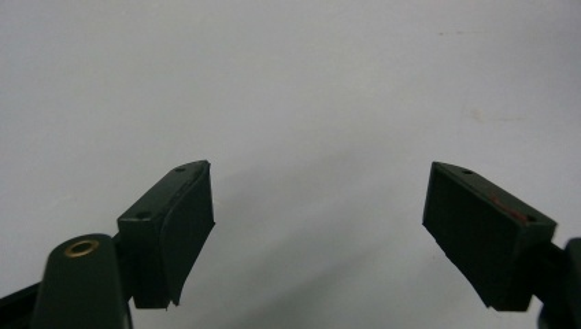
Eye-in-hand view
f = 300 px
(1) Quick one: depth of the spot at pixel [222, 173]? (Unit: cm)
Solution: 15.1 cm
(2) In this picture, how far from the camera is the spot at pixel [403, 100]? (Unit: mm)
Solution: 176 mm
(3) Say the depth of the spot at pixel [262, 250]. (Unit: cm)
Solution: 13.3 cm
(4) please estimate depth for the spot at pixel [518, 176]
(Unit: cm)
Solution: 15.4 cm
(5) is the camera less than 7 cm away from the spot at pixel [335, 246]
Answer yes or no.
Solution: no
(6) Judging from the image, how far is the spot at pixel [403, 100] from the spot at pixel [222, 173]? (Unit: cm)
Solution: 11.2 cm
